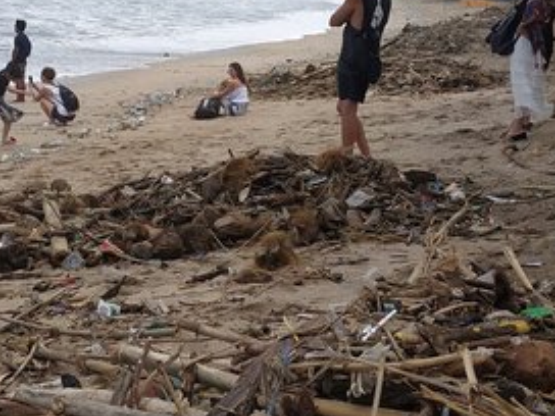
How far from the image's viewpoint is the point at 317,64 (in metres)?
18.2

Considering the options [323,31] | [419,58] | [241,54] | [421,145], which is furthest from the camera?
[323,31]

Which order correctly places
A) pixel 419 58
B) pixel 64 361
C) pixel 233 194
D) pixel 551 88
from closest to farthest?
1. pixel 64 361
2. pixel 233 194
3. pixel 551 88
4. pixel 419 58

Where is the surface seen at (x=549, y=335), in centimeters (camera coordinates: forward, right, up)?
(313, 88, -41)

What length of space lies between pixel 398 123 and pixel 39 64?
30.5 ft

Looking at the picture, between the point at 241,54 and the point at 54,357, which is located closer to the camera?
the point at 54,357

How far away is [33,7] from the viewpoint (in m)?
28.6

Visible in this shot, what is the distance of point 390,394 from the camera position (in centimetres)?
250

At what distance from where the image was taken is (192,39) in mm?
24887

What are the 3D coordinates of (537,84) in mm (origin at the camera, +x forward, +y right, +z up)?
(8268, 2233, 1064)

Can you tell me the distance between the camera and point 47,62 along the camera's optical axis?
1809 cm

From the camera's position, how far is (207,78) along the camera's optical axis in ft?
55.3

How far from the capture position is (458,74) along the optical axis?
14.5 m

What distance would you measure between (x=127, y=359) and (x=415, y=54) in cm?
1570

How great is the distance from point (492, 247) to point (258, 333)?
1969 millimetres

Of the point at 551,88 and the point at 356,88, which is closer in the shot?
the point at 356,88

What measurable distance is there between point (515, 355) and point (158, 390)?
3.31 ft

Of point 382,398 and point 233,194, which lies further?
point 233,194

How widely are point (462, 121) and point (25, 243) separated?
19.1ft

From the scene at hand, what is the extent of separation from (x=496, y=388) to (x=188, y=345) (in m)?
1.60

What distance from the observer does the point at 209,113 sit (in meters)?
11.9

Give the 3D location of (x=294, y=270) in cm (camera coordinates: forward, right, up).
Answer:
(503, 9, -33)

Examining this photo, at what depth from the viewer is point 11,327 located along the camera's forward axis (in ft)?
14.3
